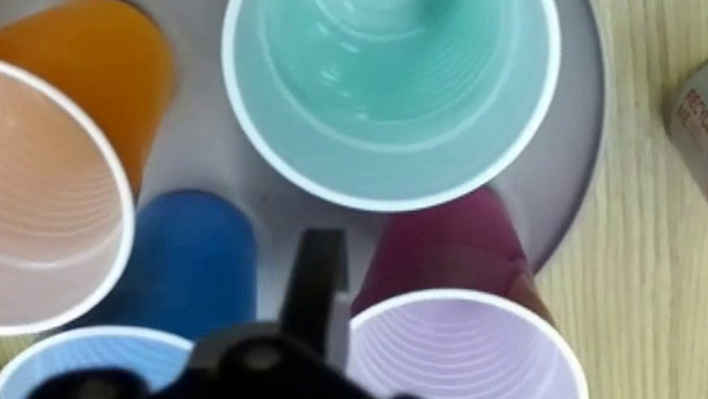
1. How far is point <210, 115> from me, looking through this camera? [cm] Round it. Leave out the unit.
40
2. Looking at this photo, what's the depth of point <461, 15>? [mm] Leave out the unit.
344
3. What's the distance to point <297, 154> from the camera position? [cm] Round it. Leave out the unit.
27
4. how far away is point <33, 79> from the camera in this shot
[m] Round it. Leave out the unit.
0.26
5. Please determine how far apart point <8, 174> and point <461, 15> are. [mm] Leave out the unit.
173
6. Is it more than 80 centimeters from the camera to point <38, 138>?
no
